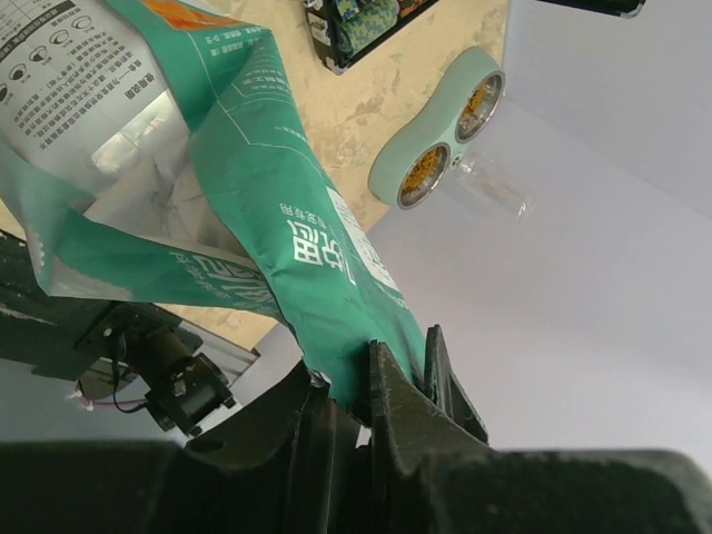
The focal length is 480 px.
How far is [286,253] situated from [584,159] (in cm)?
94.3

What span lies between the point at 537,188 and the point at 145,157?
849mm

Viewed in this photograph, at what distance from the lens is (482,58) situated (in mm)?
758

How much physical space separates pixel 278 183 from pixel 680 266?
89.2 centimetres

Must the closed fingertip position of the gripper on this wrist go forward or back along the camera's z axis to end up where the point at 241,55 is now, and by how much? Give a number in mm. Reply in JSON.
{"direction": "forward", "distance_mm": 68}

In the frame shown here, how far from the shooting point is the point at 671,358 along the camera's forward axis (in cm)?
75.9

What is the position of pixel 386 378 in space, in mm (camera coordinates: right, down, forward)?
(7, 25, 108)

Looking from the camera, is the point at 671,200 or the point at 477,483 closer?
the point at 477,483

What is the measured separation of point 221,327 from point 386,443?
72.1 centimetres

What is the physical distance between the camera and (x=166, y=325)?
63.8 cm

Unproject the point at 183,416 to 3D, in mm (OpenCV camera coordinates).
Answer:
(-196, 170, 549)

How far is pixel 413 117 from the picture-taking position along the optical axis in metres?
0.769

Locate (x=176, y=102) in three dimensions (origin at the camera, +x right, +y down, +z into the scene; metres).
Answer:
(-0.074, -0.068, 0.202)

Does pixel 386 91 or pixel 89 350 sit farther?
pixel 386 91

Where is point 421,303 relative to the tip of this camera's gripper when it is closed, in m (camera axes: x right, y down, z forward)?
(0.122, 0.041, 0.733)

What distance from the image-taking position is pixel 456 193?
3.103 feet

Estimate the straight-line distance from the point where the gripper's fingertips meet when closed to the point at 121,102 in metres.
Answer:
0.135

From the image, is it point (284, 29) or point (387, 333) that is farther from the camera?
point (284, 29)

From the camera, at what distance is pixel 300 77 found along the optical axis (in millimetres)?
539

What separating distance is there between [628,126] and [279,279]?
34.67 inches

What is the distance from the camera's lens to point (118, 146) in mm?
194

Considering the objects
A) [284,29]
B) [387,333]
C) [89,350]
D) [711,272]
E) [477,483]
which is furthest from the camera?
[711,272]

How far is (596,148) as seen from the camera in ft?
2.965

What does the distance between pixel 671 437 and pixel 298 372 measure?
828 millimetres

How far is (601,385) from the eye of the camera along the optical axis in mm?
771

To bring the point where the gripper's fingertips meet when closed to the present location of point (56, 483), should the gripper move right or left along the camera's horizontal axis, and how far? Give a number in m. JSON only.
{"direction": "left", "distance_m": 0.019}

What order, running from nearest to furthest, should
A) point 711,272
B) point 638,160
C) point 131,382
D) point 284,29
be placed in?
point 284,29, point 131,382, point 711,272, point 638,160
